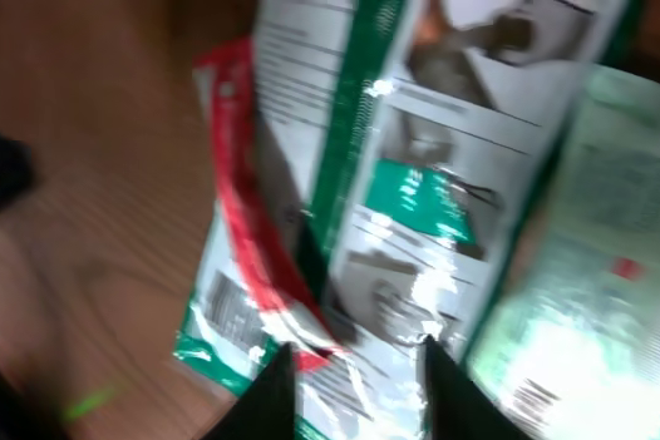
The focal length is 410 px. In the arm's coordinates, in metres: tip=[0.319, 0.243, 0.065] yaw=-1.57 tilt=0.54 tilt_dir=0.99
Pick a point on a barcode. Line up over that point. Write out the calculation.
Barcode: pixel (231, 312)
Going straight down, the gripper lands at: (423, 298)
Offset right in the image ≈ -0.095 m
Offset up in the image ≈ -0.023 m
Image right, in the arm's axes = (cos(yaw), sin(yaw)) = (cos(-1.57), sin(-1.57)) = (0.001, -1.000)
Image up, in the arm's axes = (-sin(yaw), cos(yaw)) = (1.000, 0.001)
Move = offset right × image right + offset up × image up = -0.095 × (0.001, -1.000) + (-0.023) × (1.000, 0.001) = (-0.023, 0.095) m
Target = tip + move = (0.319, 0.243) + (-0.023, 0.095) = (0.296, 0.338) m
Length of the move = √((-0.023)² + 0.095²) = 0.098 m
Lined up to begin with (within 0.02 m)? 0.098 ≥ 0.02, so no
